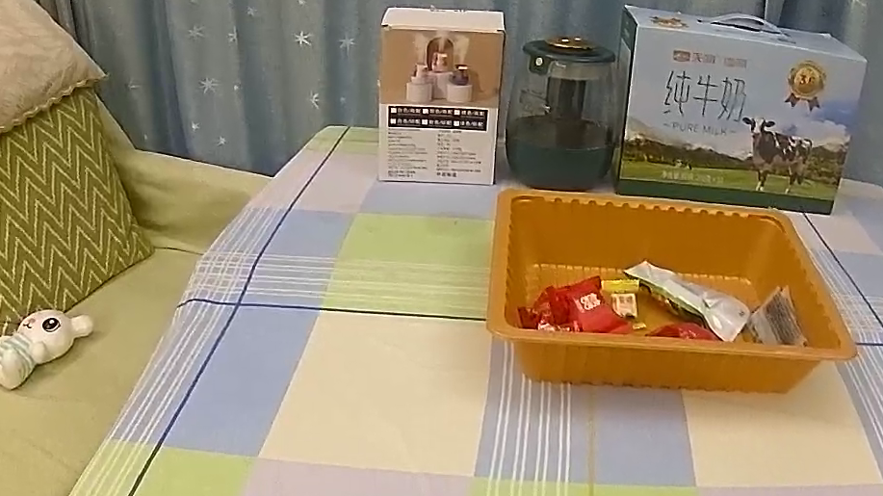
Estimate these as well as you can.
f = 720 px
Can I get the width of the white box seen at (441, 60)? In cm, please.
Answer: Close to 13.1 cm.
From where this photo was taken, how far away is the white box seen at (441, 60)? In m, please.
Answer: That's 0.729 m.
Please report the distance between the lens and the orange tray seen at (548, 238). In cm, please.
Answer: I'd say 65.5 cm.
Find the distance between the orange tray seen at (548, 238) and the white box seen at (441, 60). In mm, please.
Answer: My estimate is 248 mm.
